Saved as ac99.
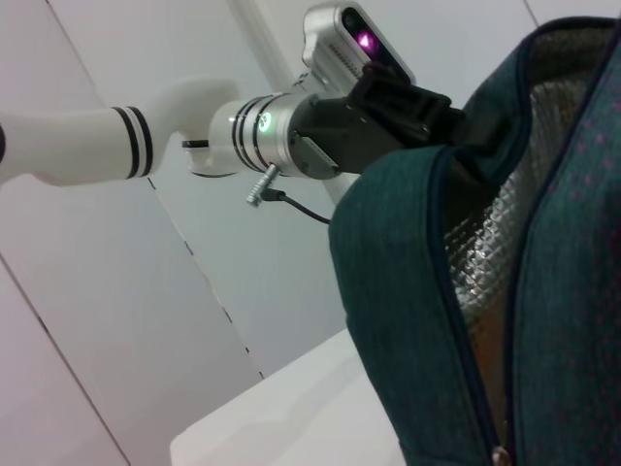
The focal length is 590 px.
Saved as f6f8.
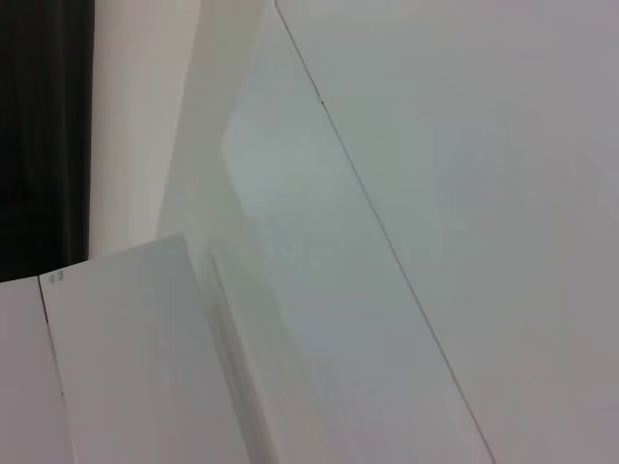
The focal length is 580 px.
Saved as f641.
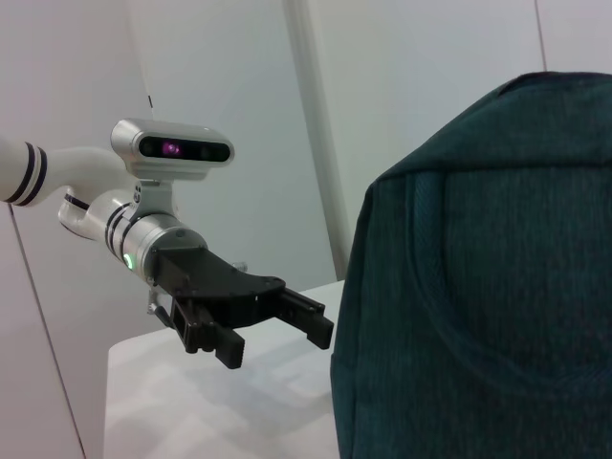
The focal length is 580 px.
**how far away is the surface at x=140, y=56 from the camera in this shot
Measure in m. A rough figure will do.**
1.3

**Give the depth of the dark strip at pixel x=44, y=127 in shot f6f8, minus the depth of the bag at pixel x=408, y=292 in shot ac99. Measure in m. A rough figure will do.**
3.2

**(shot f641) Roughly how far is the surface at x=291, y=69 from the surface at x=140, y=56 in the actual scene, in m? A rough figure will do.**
0.3

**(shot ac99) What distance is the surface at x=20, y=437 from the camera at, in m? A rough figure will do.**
1.3

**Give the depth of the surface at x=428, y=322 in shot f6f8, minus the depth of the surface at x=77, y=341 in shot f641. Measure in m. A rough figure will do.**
-0.7

